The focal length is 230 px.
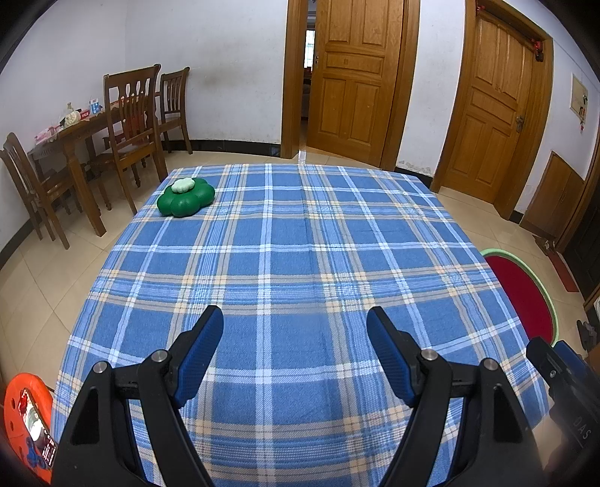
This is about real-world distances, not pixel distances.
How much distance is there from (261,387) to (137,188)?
78.45 inches

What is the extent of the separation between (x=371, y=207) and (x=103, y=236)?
1.57 meters

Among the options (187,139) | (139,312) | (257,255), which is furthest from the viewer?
(187,139)

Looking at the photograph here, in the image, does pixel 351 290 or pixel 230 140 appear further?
pixel 230 140

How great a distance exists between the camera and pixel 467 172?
1673 millimetres

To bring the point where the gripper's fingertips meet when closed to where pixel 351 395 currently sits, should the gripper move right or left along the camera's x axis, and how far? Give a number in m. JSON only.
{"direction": "right", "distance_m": 0.043}

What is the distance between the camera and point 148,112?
3.408 ft

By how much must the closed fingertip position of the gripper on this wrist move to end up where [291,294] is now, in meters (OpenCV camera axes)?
(-0.006, 0.012, 0.099)

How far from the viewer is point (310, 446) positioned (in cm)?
12.2

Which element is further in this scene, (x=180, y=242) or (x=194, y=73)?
(x=194, y=73)

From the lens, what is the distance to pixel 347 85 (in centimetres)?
163.3

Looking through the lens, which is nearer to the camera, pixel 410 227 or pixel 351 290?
pixel 351 290

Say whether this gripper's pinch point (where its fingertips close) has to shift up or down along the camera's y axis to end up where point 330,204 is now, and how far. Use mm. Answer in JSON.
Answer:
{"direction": "up", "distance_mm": 103}

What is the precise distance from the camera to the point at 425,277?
0.25 m

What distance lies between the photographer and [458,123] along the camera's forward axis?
1.29m

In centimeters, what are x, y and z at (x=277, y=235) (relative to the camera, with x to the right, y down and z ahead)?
(-2.6, -1.6, 29.6)

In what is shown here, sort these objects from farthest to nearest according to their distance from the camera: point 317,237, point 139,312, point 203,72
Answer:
point 203,72, point 317,237, point 139,312

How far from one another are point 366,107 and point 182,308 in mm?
2070

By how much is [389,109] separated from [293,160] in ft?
3.13

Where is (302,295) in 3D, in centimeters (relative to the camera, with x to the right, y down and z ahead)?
(0.5, 4.8, 22.8)

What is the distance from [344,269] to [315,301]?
2.26 inches

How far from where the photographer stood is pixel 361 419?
138 mm

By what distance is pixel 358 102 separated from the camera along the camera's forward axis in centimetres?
167.9

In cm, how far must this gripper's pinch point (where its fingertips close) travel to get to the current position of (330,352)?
8.2

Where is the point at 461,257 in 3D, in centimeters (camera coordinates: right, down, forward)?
(24.1, 1.5, 27.9)

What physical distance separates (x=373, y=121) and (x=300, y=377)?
2.06 m

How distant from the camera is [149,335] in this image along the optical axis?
178mm
